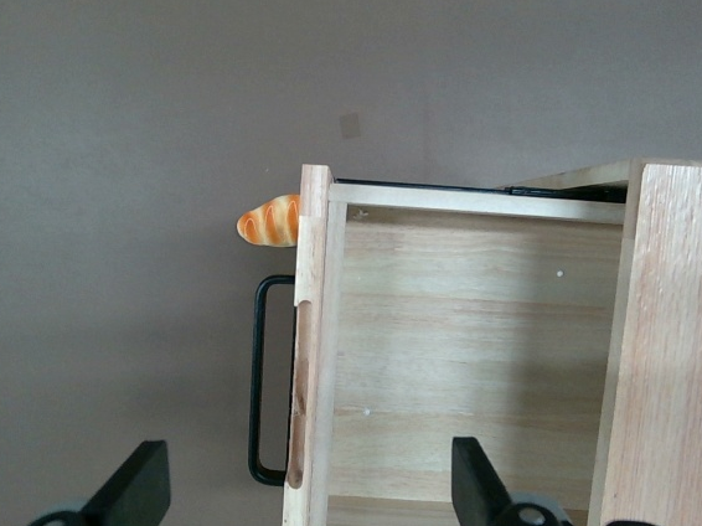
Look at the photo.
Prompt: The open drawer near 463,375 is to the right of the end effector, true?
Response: yep

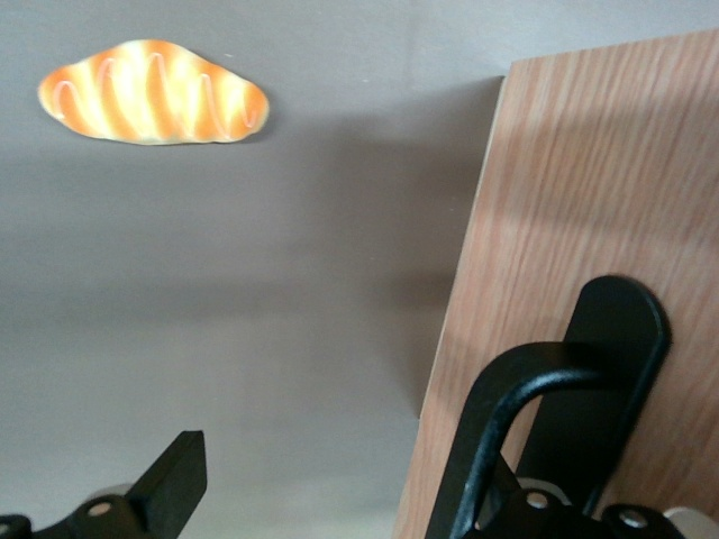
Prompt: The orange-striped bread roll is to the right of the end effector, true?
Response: nope

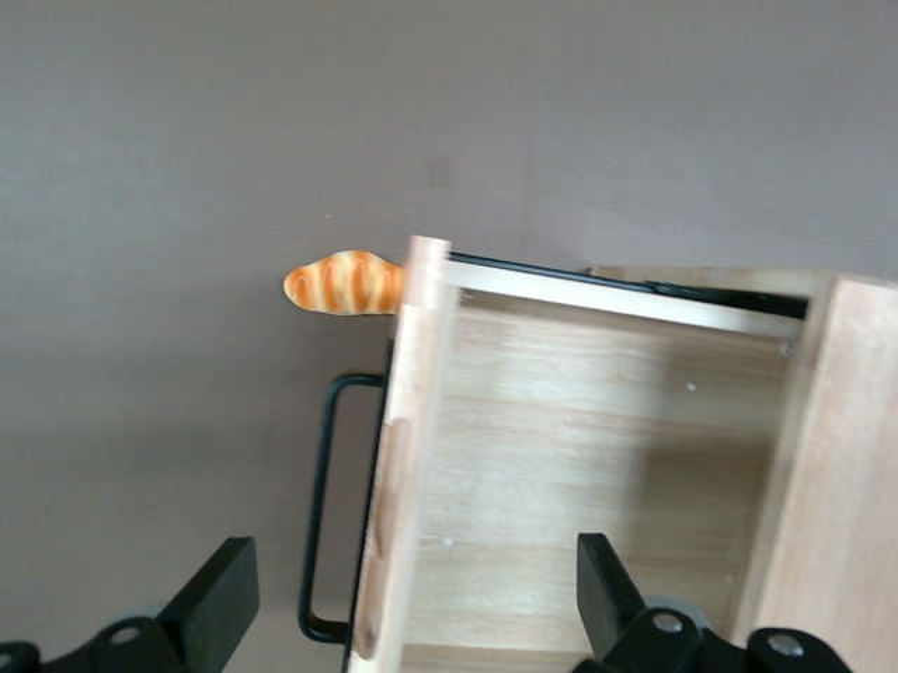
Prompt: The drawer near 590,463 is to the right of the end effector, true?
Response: yep

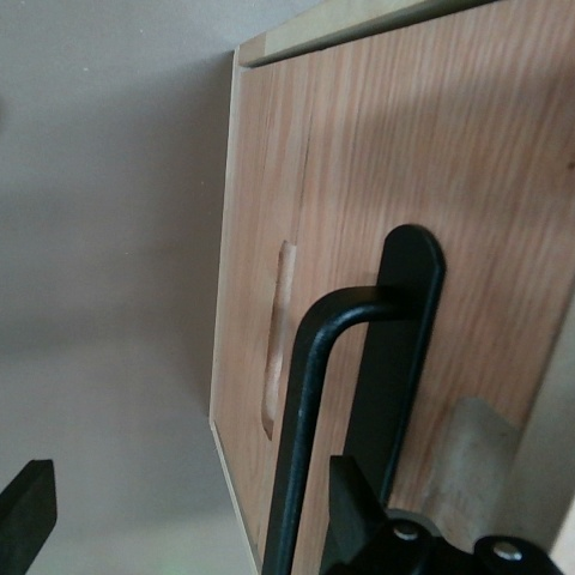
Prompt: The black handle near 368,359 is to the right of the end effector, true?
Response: yep

